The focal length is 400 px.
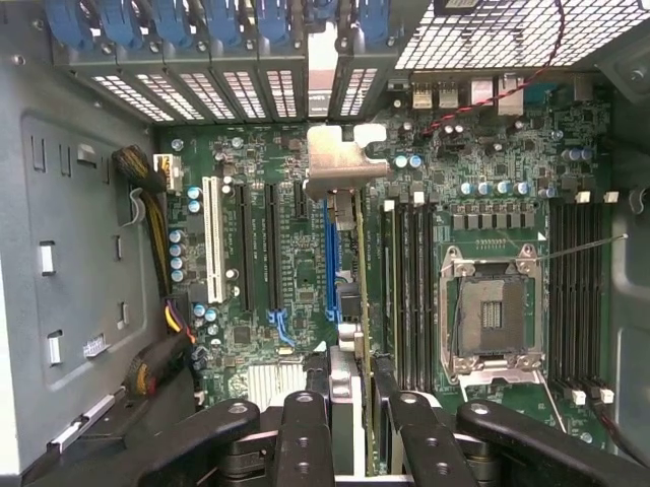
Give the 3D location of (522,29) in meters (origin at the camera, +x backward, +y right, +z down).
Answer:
(-0.196, 0.098, -0.108)

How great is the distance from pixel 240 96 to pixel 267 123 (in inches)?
2.24

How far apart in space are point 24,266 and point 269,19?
0.135 meters

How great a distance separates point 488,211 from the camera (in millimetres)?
286

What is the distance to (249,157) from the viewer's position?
279 mm

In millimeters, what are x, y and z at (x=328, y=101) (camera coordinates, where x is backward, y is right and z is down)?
(-239, 3, -88)

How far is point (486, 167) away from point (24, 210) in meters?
0.270

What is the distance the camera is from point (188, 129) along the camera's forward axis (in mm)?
276

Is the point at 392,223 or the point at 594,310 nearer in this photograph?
the point at 392,223

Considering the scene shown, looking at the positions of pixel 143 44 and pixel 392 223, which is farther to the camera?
pixel 392 223

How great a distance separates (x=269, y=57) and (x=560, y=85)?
211 mm

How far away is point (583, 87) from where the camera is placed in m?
0.260

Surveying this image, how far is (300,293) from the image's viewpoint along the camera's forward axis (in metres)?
0.285

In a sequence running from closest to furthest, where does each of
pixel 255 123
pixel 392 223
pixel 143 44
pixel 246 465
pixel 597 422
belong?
pixel 246 465 < pixel 143 44 < pixel 392 223 < pixel 255 123 < pixel 597 422

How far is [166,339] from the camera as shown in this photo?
22.8cm

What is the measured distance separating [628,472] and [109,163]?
0.796ft

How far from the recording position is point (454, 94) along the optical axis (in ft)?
0.872

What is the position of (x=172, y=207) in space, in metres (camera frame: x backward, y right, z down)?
(-0.278, -0.106, -0.029)

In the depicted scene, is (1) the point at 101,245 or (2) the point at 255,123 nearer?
(1) the point at 101,245

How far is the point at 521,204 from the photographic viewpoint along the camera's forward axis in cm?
28.6

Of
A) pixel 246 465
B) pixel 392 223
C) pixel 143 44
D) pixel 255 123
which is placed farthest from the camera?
pixel 255 123

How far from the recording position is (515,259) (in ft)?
0.936

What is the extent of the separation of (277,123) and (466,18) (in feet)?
0.454
